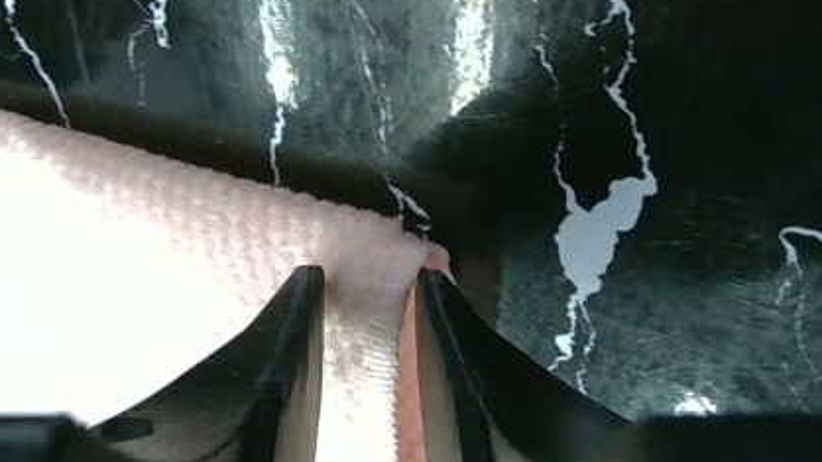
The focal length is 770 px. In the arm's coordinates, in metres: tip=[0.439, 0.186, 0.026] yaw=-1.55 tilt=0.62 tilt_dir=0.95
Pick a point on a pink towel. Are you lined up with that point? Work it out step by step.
Pink towel: at (48, 268)
Where the gripper would land if lowered vertically: (370, 281)
Gap right in the image: about -0.107 m
Gap up in the image: about -0.035 m
Image right, in the arm's axes = (cos(yaw), sin(yaw)) = (cos(-1.55), sin(-1.55)) = (0.021, -1.000)
Image up, in the arm's axes = (-sin(yaw), cos(yaw)) = (1.000, 0.021)
Move = gap right * image right + gap up * image up = -0.107 * (0.021, -1.000) + (-0.035) * (1.000, 0.021) = (-0.037, 0.106) m
New position = tip + move = (0.439, 0.186) + (-0.037, 0.106) = (0.402, 0.292) m
Length of the move = sqrt((-0.037)^2 + 0.106^2) = 0.112 m
Lined up (within 0.02 m)? 0.112 >= 0.02, so no
